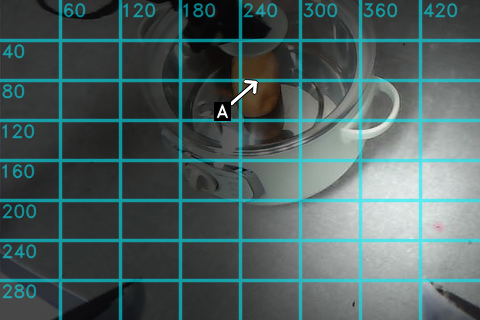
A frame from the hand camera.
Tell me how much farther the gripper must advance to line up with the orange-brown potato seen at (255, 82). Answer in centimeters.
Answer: ~32.7 centimetres
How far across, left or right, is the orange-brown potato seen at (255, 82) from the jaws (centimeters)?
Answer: 3.7 centimetres to the left
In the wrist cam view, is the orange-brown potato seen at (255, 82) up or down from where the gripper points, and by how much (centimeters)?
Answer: 4.7 centimetres up
